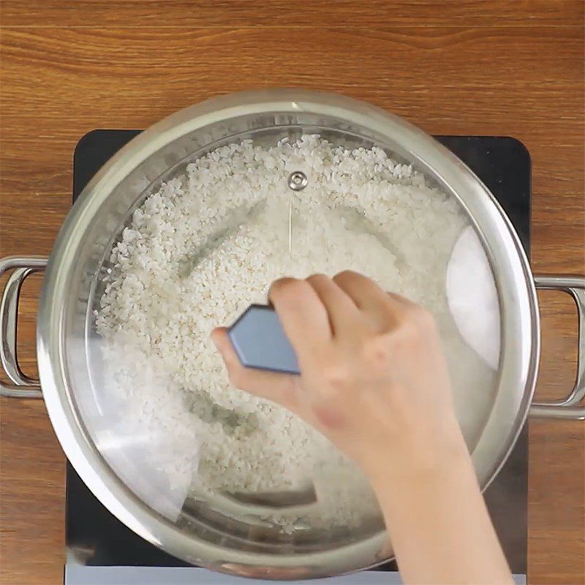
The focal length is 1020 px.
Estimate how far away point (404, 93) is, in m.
0.71
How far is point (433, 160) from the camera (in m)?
0.57
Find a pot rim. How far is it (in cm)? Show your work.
Pixel: (454, 184)
Endpoints: (52, 418), (520, 243)
Size in the image = √((520 − 52)² + (418 − 243)²) = 500 px
Actual size ≈ 28.0 cm
Distance = focal length × actual size / size in the image = 1020 × 28.0 / 500 = 57.1 cm
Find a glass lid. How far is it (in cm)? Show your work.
Pixel: (233, 270)
Endpoints: (142, 498), (391, 153)
Size in the image = √((391 − 142)² + (498 − 153)²) = 425 px
Actual size ≈ 26.4 cm
Distance = focal length × actual size / size in the image = 1020 × 26.4 / 425 = 63.4 cm
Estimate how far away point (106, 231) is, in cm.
62.3
